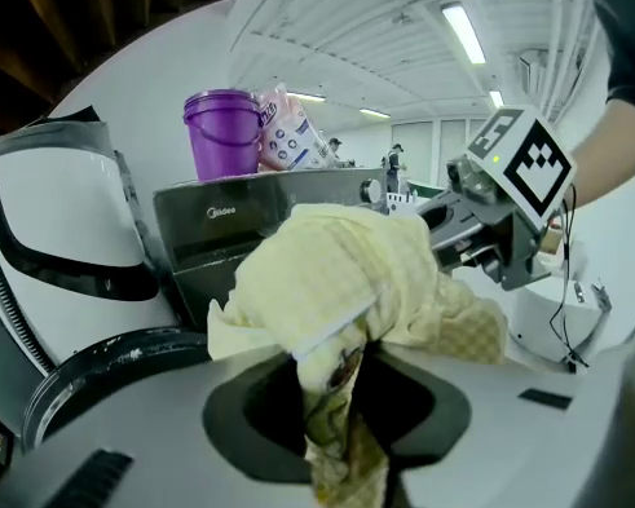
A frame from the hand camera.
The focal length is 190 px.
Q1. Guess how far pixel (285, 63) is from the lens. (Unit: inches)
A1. 87.9 inches

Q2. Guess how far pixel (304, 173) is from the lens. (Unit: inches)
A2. 14.6 inches

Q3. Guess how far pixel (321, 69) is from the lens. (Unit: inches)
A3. 96.1 inches

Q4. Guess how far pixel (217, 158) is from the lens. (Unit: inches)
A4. 13.1 inches

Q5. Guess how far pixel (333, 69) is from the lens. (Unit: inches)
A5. 96.0 inches

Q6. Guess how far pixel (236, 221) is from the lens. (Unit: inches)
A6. 12.7 inches

